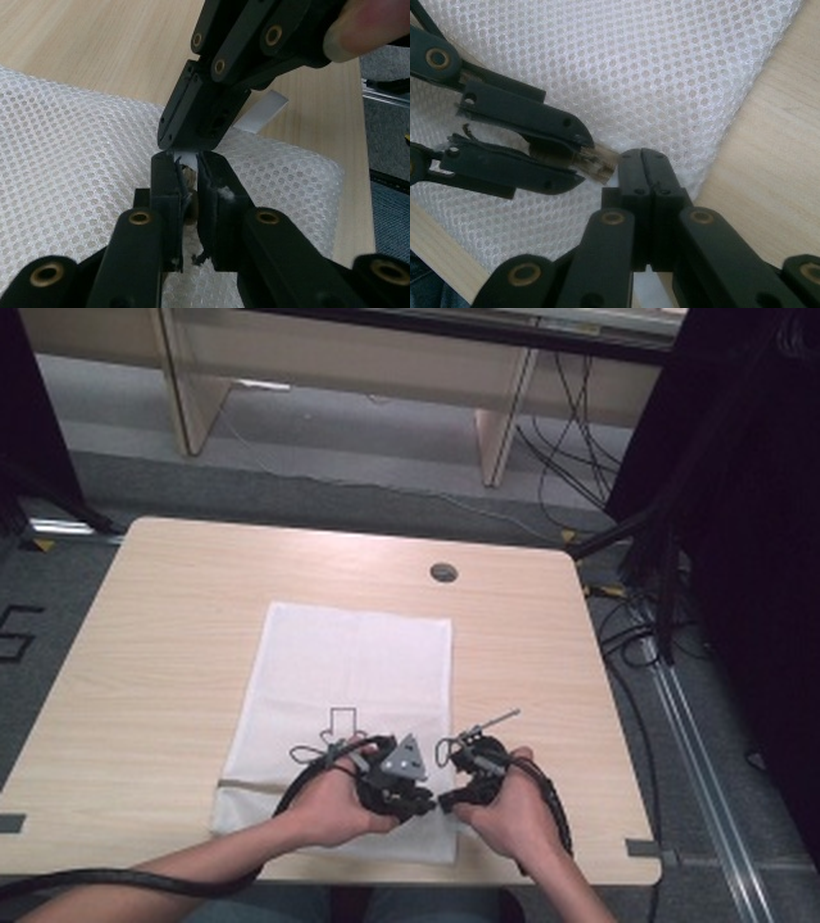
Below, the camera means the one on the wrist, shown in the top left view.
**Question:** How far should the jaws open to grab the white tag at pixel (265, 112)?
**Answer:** 11 mm

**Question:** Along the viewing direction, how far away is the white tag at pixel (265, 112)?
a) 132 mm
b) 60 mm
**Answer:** a

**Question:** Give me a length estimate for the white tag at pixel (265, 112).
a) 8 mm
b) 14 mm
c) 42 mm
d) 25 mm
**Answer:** d

